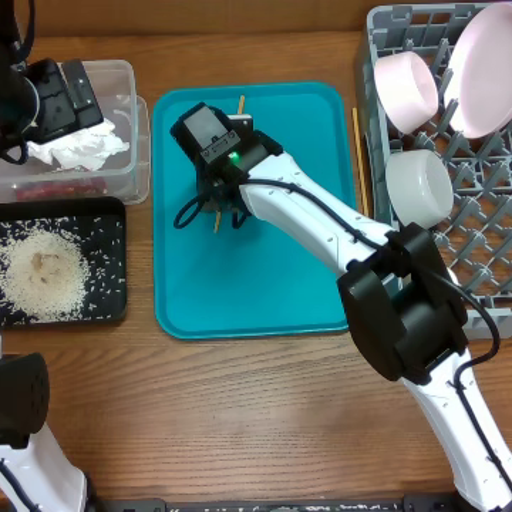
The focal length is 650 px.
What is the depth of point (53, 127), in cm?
61.1
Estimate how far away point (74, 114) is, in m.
0.61
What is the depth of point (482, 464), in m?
0.64
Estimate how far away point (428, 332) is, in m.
0.58
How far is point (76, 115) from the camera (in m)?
0.61
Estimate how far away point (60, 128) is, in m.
0.61
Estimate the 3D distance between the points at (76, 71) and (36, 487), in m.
0.39
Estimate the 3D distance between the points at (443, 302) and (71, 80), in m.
0.41
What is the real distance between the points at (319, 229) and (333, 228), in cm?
1.4
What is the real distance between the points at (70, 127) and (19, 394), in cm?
26.8
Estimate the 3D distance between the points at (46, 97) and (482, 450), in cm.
54.2
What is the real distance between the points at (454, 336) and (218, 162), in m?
0.30
